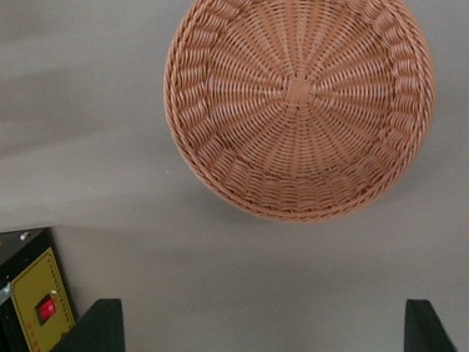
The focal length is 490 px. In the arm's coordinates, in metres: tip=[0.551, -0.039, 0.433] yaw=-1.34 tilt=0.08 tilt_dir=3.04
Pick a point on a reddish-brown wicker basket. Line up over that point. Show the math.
Reddish-brown wicker basket: pixel (298, 71)
Where the gripper would land: (300, 111)
Gap right in the picture ≈ -0.001 m
Gap up in the picture ≈ 0.047 m
Picture right, in the arm's axes = (cos(yaw), sin(yaw)) = (cos(-1.34), sin(-1.34)) = (0.229, -0.973)
Picture up, in the arm's axes = (-sin(yaw), cos(yaw)) = (0.973, 0.229)
Move = gap right · picture right + gap up · picture up = -0.001 · (0.229, -0.973) + 0.047 · (0.973, 0.229) = (0.046, 0.012) m
Goal = tip + move = (0.551, -0.039) + (0.046, 0.012) = (0.597, -0.027) m
Distance to move = √(0.046² + 0.012²) = 0.048 m
Already lined up (within 0.02 m)? 0.048 ≥ 0.02, so no
